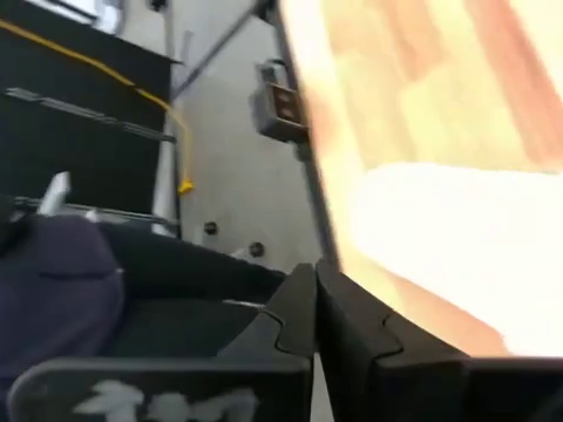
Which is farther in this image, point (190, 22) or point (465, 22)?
point (190, 22)

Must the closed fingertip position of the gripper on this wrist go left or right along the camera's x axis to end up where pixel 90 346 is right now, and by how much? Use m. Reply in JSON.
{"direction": "left", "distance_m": 0.290}

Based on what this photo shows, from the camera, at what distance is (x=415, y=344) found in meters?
0.061

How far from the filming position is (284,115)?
1.170 feet

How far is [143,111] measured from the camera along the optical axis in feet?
7.185

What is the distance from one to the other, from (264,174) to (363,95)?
47.34 inches

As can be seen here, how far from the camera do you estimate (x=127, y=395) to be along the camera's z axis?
0.035 metres

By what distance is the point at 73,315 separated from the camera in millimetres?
547

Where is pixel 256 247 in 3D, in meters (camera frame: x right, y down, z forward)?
(-0.094, 0.137, 1.406)

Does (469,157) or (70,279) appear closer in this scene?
(469,157)

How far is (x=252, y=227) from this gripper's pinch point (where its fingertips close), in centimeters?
143.1

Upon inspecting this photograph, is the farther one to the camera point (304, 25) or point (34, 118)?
point (34, 118)

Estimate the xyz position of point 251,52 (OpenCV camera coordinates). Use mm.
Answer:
(-138, -726, 1728)

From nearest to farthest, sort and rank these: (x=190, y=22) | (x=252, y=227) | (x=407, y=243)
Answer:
(x=407, y=243) → (x=252, y=227) → (x=190, y=22)

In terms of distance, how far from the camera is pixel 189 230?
191.3cm

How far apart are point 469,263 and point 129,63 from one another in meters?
2.439

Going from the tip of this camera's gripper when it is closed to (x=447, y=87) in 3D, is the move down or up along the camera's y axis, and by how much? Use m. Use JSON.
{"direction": "up", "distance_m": 0.110}

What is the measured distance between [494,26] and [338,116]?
136 millimetres

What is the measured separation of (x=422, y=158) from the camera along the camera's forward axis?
0.937 feet

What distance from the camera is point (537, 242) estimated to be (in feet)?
0.737

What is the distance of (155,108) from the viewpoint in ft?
7.376

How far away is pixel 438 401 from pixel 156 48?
2978 mm

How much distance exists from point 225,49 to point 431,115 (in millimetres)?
1822

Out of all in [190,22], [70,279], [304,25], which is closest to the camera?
[304,25]

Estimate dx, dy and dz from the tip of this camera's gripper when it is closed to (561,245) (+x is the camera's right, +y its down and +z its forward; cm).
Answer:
(15.0, 0.1, 10.7)

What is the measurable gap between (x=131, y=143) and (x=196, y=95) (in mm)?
441

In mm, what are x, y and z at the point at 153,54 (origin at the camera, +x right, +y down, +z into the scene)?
(-813, -990, 2375)
